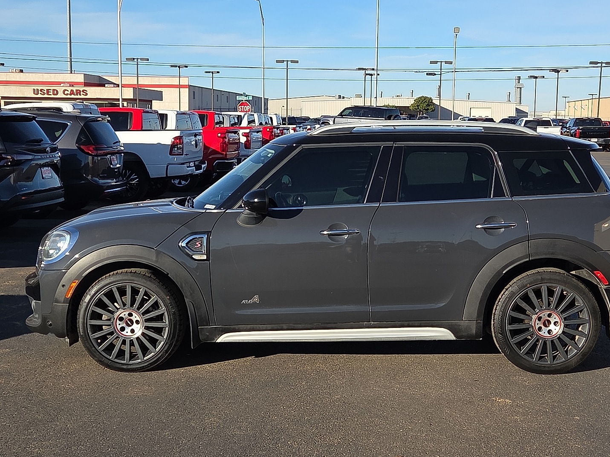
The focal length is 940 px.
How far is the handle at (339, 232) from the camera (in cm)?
593.9
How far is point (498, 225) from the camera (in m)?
5.945
